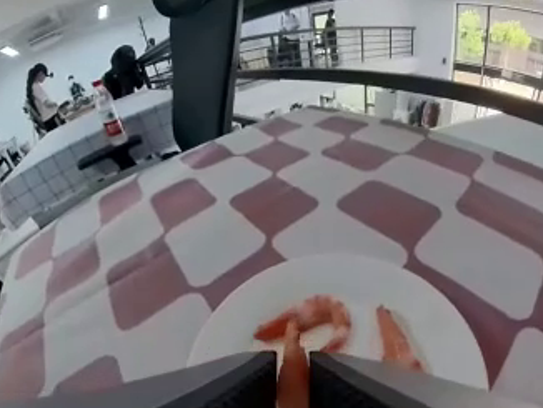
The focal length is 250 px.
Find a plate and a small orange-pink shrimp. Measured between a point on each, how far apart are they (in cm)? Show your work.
Plate: pixel (387, 287), depth ≈ 14.3 cm
Small orange-pink shrimp: pixel (320, 310), depth ≈ 14.3 cm
Difference across the image ≈ 4.2 cm
Depth difference = 14.3 - 14.3 = 0.0 cm
Straight-line distance = sqrt(difference across the image^2 + depth difference^2) = sqrt(4.2^2 + 0.0^2) = 4.2 cm
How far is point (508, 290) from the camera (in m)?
0.135
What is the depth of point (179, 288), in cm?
17.9
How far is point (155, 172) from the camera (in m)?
0.347
